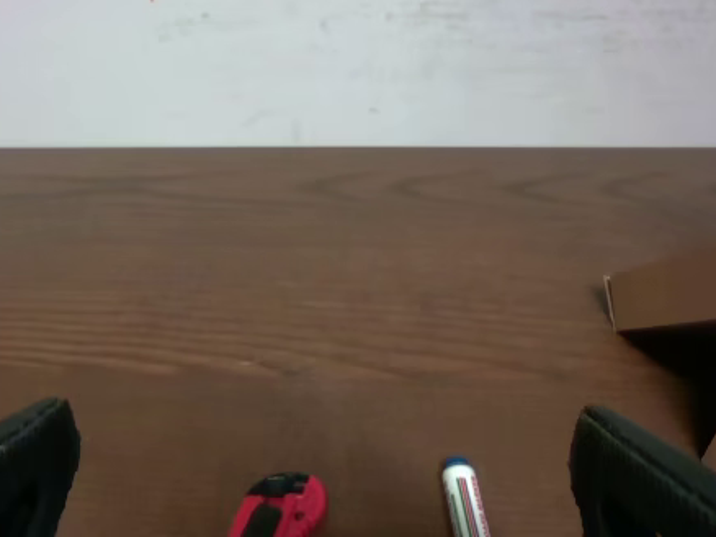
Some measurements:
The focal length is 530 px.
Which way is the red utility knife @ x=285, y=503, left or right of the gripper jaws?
left
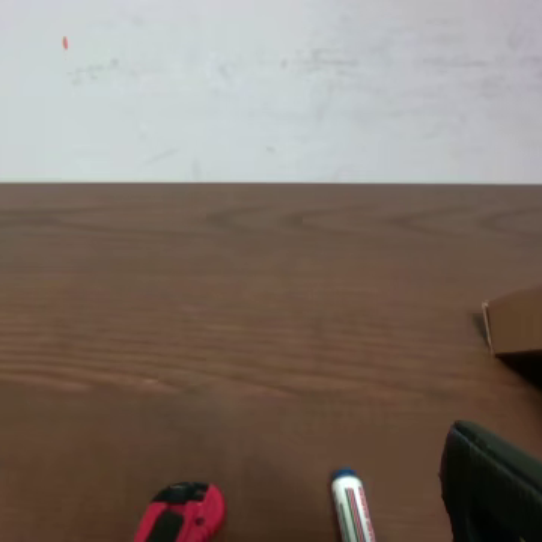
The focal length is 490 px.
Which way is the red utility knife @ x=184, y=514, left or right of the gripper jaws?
left
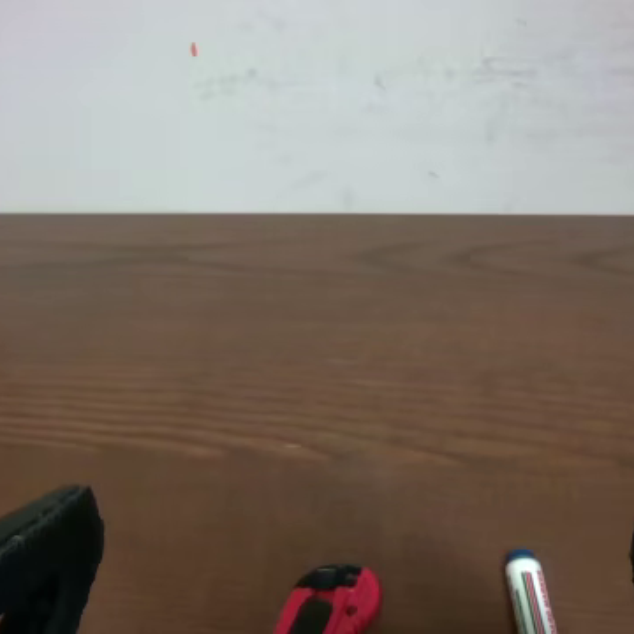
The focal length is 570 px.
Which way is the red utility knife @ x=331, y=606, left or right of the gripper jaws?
left
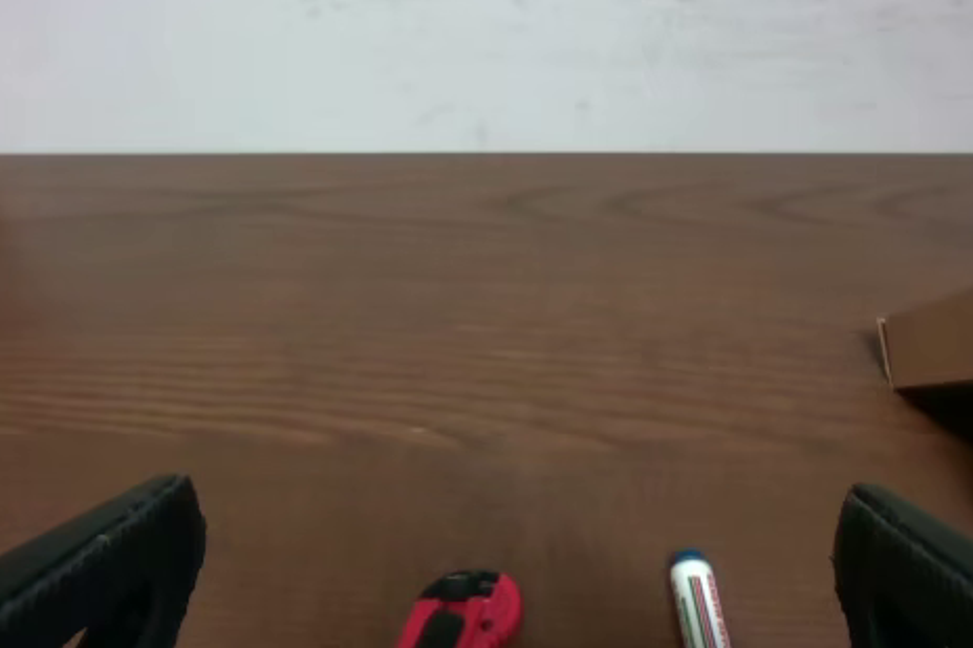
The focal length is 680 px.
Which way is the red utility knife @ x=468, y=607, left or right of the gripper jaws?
left
